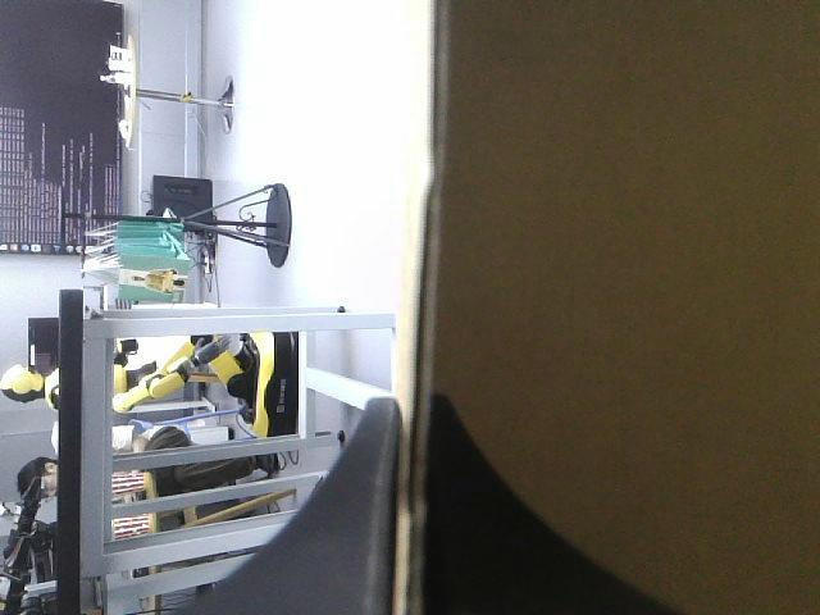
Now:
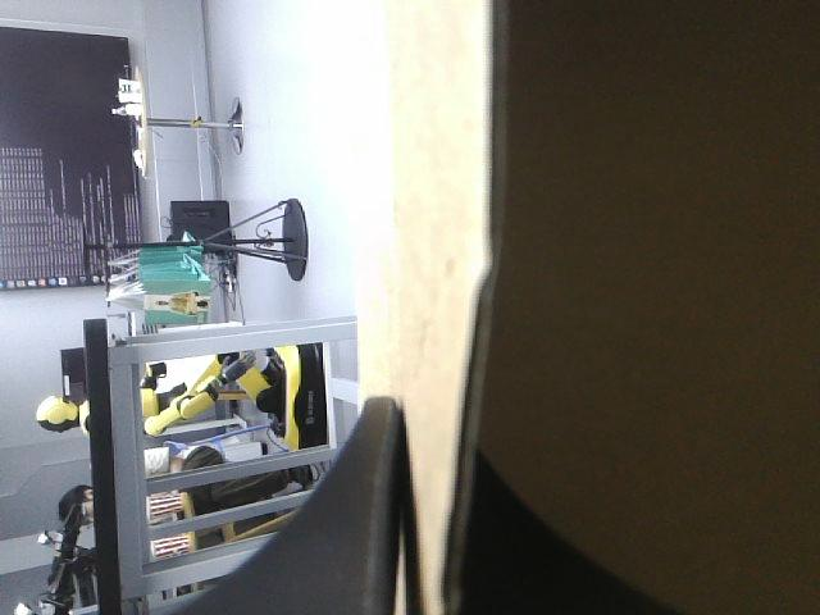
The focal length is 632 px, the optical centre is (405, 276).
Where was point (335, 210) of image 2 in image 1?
[322, 199]
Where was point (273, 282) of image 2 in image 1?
[252, 266]
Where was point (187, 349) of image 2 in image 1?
[162, 327]
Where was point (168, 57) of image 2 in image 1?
[162, 28]
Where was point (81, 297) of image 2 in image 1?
[54, 266]
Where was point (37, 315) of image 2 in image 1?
[7, 281]
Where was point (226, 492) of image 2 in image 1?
[189, 475]
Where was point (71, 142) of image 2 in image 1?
[55, 107]
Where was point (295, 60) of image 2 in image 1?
[293, 44]
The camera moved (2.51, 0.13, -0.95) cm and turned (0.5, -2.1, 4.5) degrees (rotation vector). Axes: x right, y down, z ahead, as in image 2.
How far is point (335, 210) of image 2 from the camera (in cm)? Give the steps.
Match in image 1: (322, 199)
Lens distortion: small
With the camera's turn undone = (322, 199) rotated by (-0.5, 2.1, -4.5) degrees = (340, 211)
Disparity in x = 340 - 335 = 5 px, too small to triangulate
Depth ≈ 283.3 cm
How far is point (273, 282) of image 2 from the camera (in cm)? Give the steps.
Match in image 1: (252, 266)
Lens distortion: small
With the camera's turn undone = (252, 266) rotated by (-0.5, 2.1, -4.5) degrees = (276, 283)
Disparity in x = 276 - 273 = 3 px, too small to triangulate
Depth ≈ 374.0 cm
